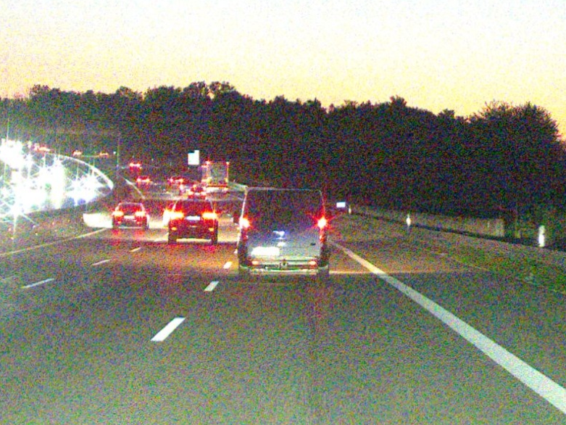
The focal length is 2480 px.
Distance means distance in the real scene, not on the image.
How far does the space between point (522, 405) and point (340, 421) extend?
7.53 feet

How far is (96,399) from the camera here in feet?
65.2

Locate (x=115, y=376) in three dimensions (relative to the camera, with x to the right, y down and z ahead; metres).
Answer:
(-1.54, 1.50, 22.86)

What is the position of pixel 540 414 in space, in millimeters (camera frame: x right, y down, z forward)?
(1980, 1545, 19070)

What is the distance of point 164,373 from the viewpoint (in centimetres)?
2323

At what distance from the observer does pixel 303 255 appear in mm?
51326

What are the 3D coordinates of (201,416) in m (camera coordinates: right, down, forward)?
(-0.60, 1.51, 18.47)

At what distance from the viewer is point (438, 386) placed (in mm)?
22027

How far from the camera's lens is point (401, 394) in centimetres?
2080

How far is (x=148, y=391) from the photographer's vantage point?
21.0 meters

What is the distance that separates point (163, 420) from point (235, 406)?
133 cm

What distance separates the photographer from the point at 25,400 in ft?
64.5

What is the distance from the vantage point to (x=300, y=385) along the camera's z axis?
21.9 meters

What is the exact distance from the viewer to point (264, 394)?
21001 mm
